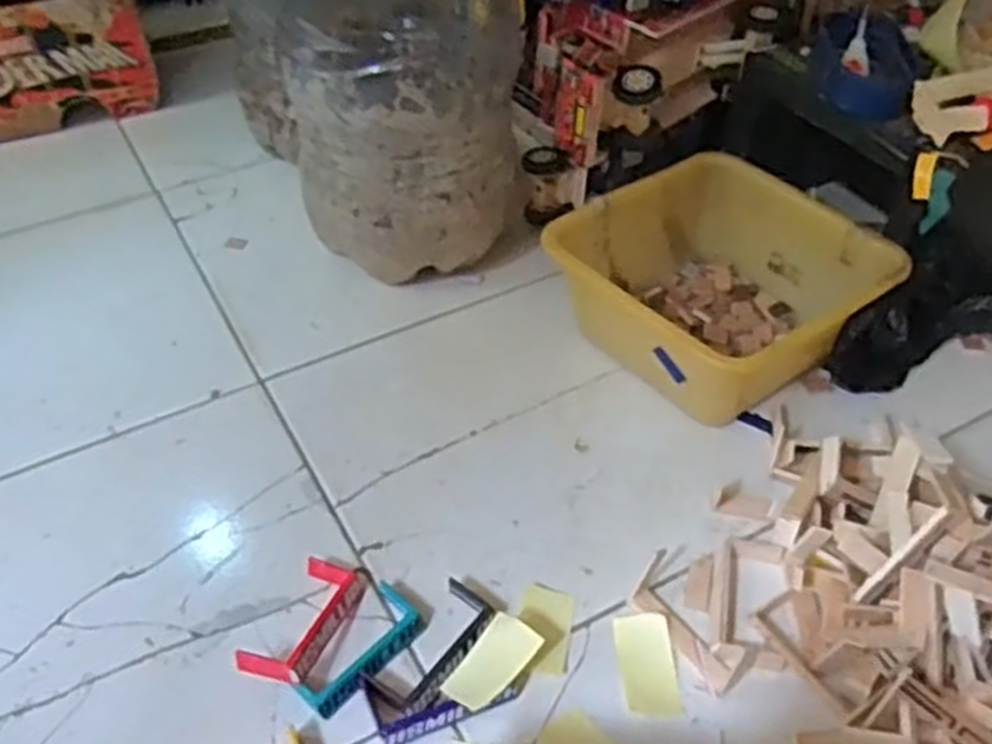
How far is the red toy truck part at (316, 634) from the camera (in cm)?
73.2
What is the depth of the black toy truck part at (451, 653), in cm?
71.9
